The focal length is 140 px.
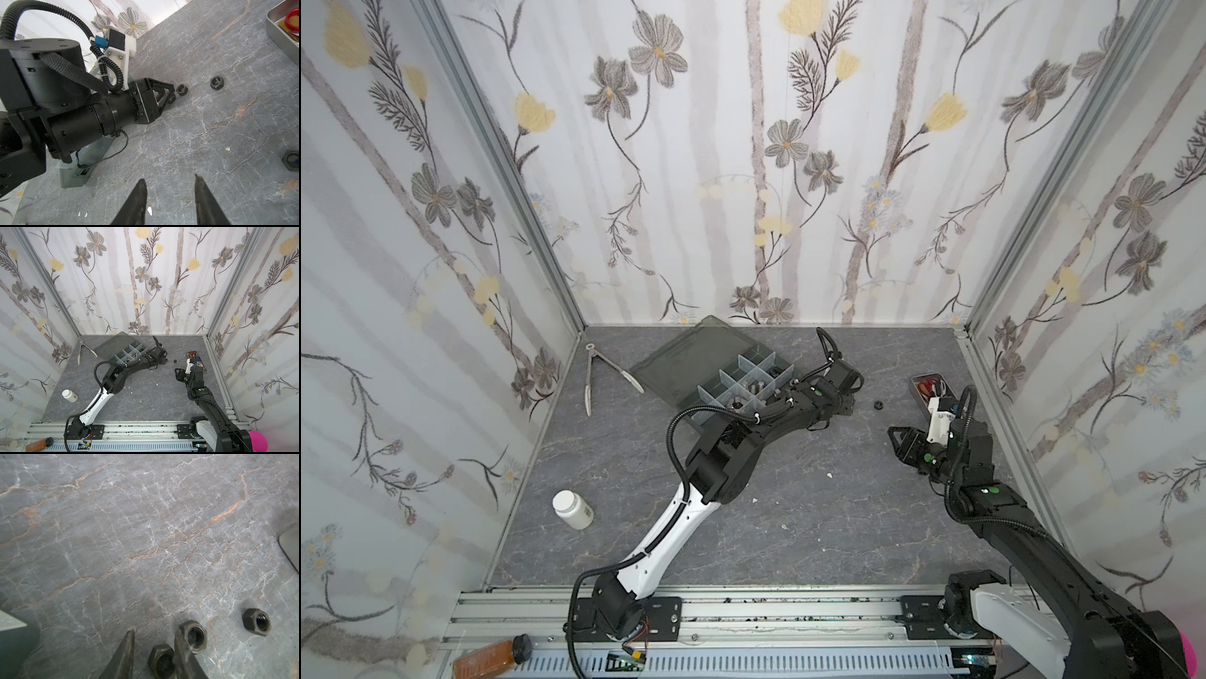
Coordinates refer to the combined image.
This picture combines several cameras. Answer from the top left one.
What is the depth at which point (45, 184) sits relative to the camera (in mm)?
557

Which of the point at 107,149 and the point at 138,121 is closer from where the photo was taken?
the point at 138,121

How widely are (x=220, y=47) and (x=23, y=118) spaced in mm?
310

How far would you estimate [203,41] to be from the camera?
289mm

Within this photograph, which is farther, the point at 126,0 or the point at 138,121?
the point at 126,0

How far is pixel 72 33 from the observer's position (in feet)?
1.881

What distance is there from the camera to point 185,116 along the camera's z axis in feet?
0.838

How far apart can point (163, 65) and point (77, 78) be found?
0.806ft

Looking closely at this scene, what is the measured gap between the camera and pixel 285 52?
0.573 ft

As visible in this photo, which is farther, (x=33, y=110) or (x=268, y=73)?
(x=268, y=73)

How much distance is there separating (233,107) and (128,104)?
0.166 metres

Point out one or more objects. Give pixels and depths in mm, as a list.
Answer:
- wide flat nut (295, 160): 133 mm

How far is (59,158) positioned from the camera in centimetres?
19.5

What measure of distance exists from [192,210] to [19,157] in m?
0.211

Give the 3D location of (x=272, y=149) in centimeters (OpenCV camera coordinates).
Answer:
(15.5, 4.3, 15.4)

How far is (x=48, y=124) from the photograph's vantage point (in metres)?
0.169

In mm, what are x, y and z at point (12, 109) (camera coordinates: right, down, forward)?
(-128, -3, 151)

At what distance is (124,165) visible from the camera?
1.051ft
